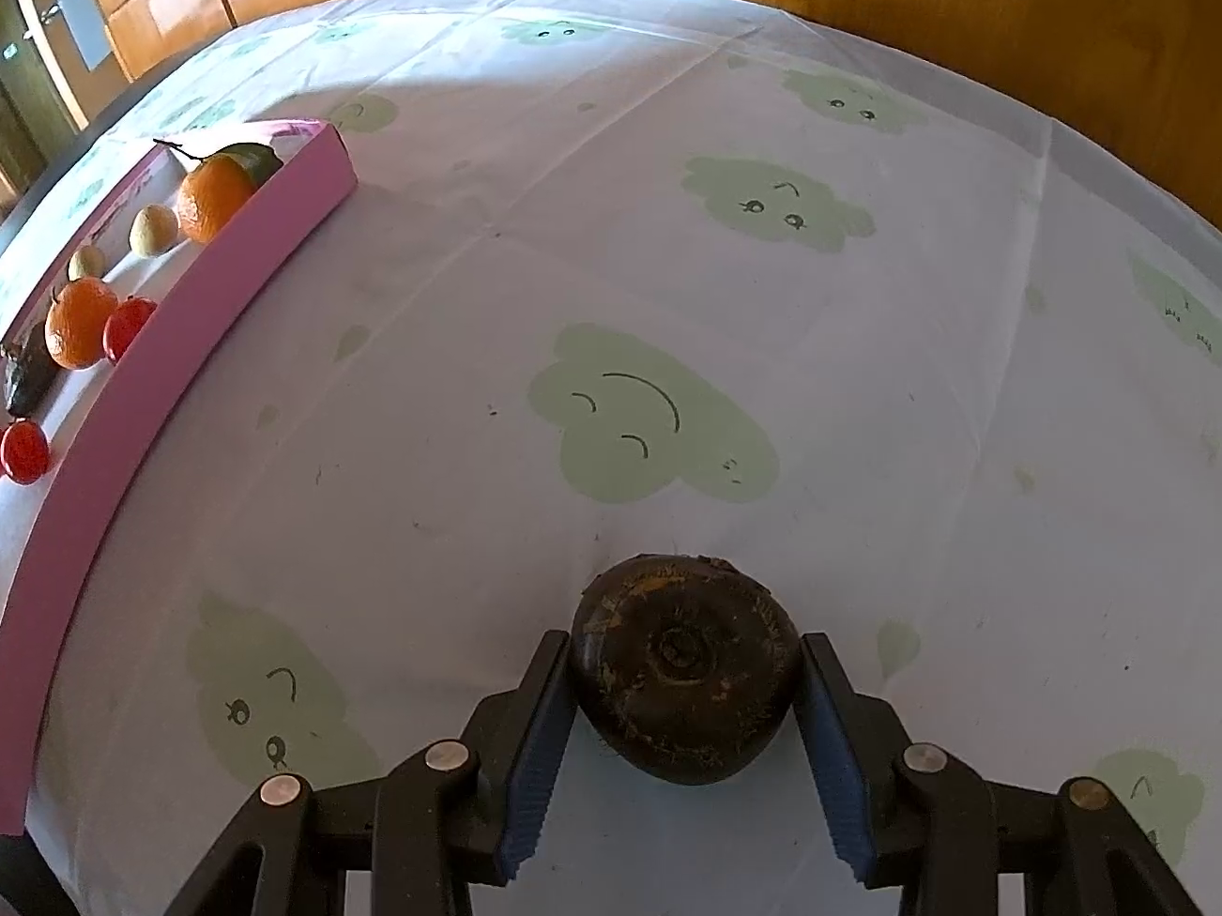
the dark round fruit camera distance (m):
0.101
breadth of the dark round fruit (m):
0.045
